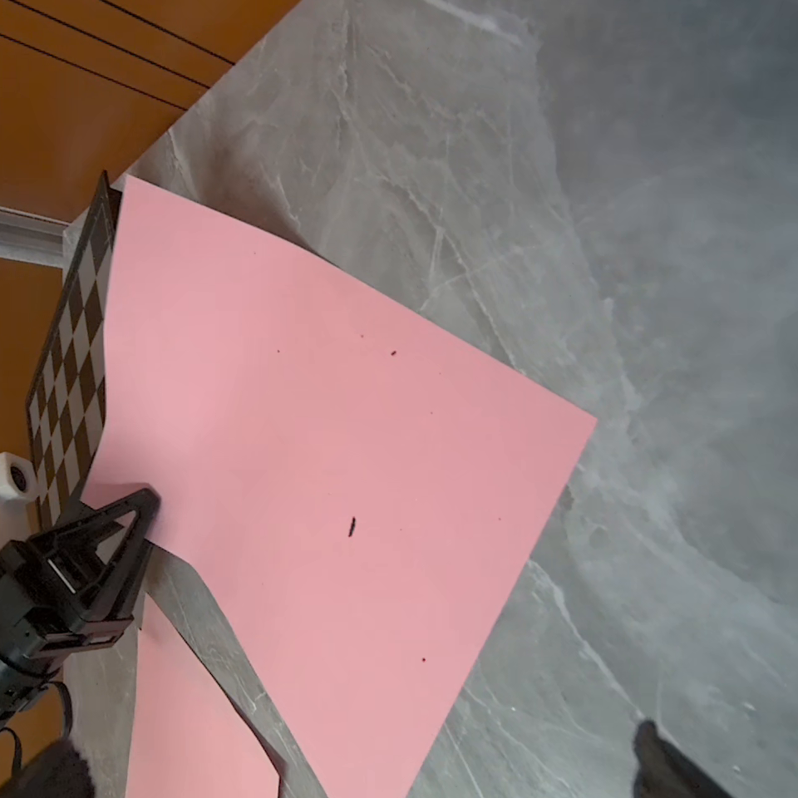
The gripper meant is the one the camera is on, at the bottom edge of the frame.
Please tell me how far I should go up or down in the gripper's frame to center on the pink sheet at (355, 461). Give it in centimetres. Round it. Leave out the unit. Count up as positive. -3
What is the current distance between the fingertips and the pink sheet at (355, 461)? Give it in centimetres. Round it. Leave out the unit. 17
